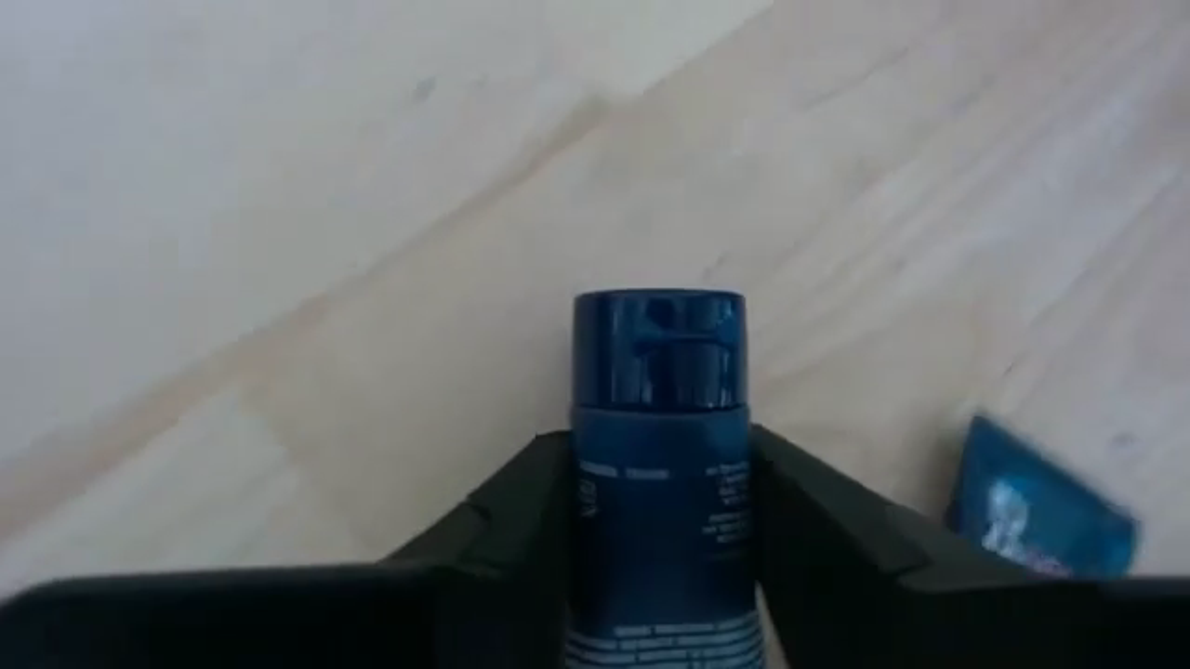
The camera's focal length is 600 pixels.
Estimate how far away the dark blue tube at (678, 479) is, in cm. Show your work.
True size ~ 2.5 cm
Opposite edges: (579, 479), (748, 479)
Size in pixels = 748 - 579 = 169 px
Depth = focal length * true size / size in pixels = 600 * 2.5 / 169 = 8.9 cm
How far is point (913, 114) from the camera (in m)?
0.136
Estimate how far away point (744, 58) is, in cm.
13.2
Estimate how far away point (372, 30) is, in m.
0.120
